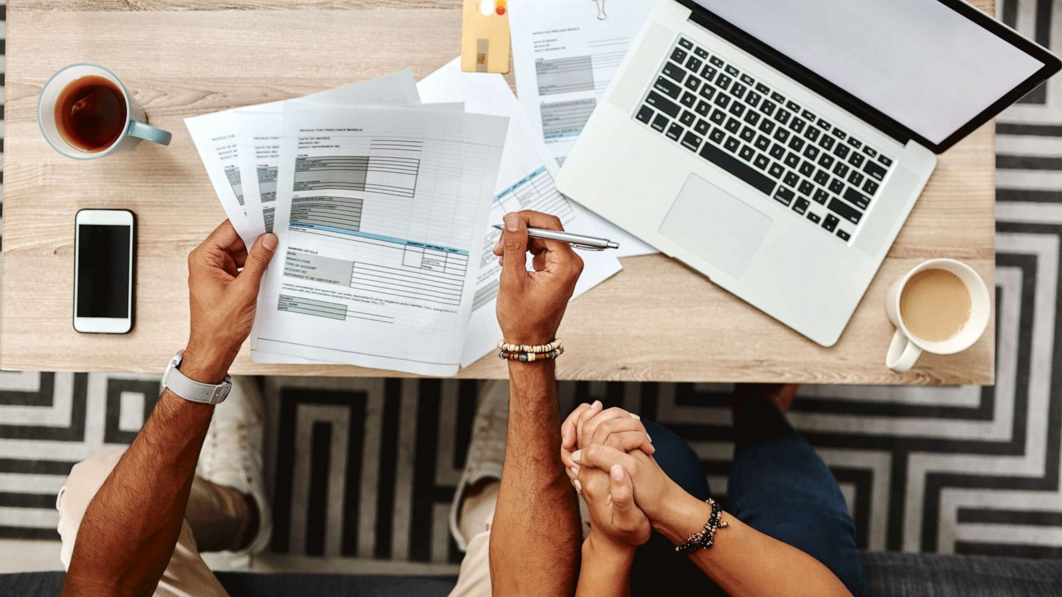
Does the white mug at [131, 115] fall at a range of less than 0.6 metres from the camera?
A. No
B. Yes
A. No
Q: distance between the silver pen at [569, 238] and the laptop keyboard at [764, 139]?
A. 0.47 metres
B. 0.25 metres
B. 0.25 metres
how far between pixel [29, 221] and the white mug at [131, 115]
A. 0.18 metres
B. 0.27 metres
A. 0.18 metres
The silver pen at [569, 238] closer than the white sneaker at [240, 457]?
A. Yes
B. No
A. Yes
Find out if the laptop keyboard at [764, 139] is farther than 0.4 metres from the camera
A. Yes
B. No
A. Yes
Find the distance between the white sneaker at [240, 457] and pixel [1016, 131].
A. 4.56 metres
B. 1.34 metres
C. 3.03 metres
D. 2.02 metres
B. 1.34 metres
